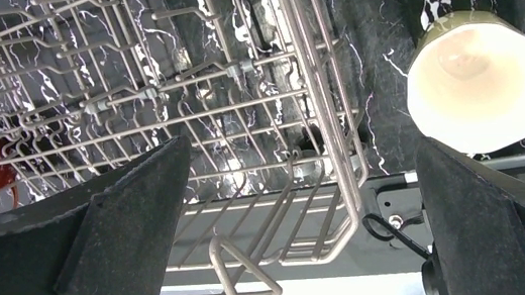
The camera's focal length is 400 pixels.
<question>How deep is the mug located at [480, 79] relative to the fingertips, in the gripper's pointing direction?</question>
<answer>Around 5.4 inches.</answer>
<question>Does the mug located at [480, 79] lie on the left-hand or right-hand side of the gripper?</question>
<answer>Right.</answer>
